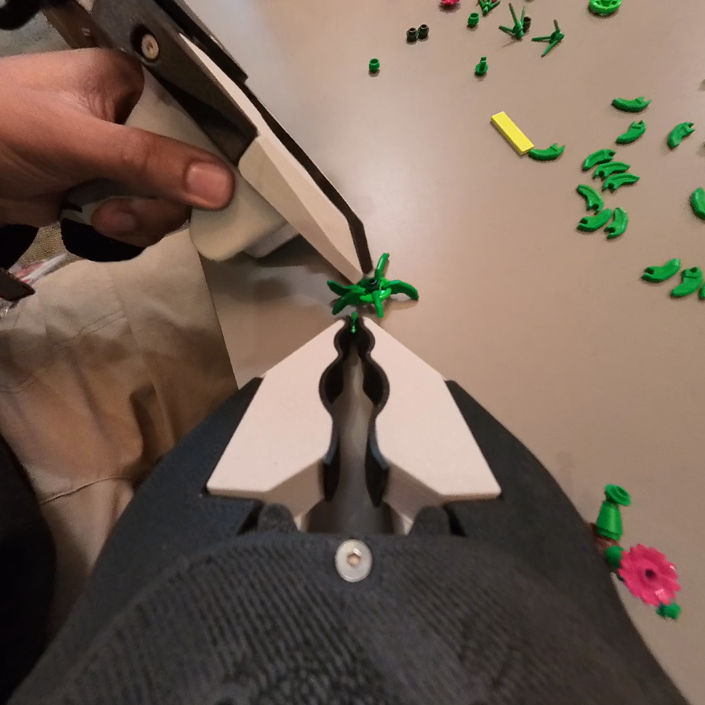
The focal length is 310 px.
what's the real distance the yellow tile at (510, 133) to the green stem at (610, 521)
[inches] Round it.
roughly 8 in

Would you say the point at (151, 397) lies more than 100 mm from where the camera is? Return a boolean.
True

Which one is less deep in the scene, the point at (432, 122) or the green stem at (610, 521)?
It looks like the green stem at (610, 521) is nearer.

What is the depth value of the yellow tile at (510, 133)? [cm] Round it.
Its depth is about 18 cm.

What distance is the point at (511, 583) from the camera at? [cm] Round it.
Somewhere near 5 cm.

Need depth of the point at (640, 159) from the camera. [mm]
Depth: 168 mm.

